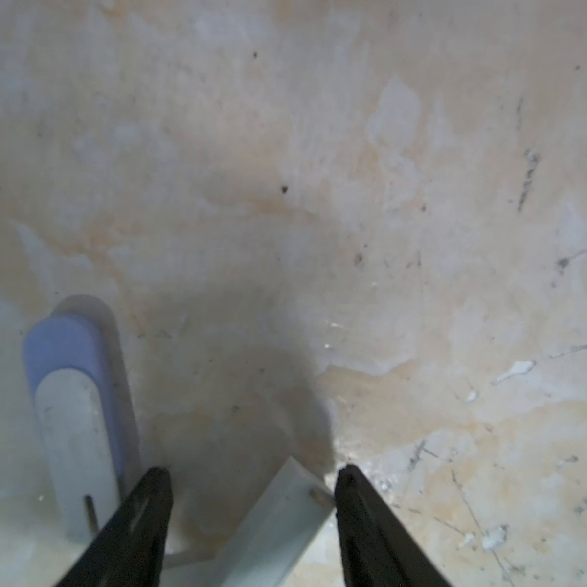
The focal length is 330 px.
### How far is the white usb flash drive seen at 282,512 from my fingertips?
10 millimeters

